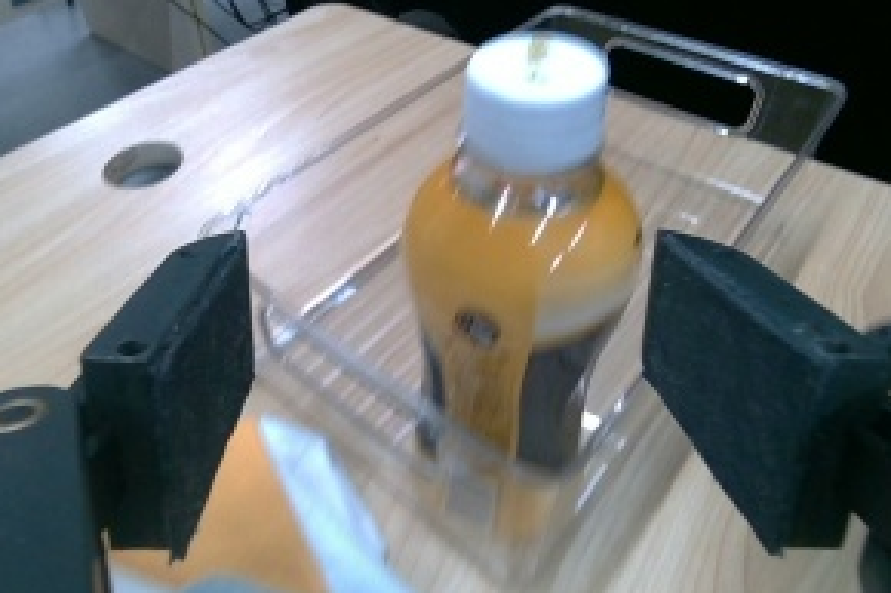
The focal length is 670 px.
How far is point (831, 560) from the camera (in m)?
0.224
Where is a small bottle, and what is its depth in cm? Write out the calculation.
Position in the image: (523, 238)
Endpoints: (412, 201), (635, 279)
Apparent size = √((635 − 412)² + (279 − 201)²) = 236 px
Actual size ≈ 5.5 cm
Depth = focal length × actual size ÷ apparent size = 670 × 5.5 ÷ 236 = 15.6 cm
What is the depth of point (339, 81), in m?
0.483
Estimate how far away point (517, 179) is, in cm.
14.3
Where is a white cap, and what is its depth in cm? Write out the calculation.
Position in the image: (536, 72)
Endpoints: (465, 102), (603, 102)
Apparent size = 603 − 465 = 138 px
Actual size ≈ 2.8 cm
Depth = focal length × actual size ÷ apparent size = 670 × 2.8 ÷ 138 = 13.6 cm
